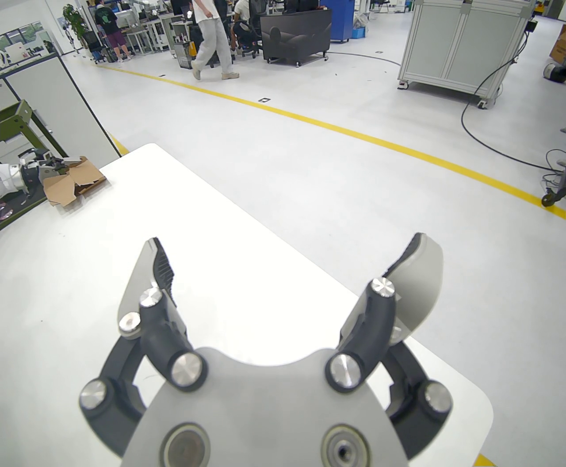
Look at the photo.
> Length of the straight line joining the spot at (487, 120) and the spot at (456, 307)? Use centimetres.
About 208.4 centimetres.
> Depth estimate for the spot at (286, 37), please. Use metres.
It's roughly 2.961 metres from the lens.
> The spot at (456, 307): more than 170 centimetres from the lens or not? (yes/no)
No
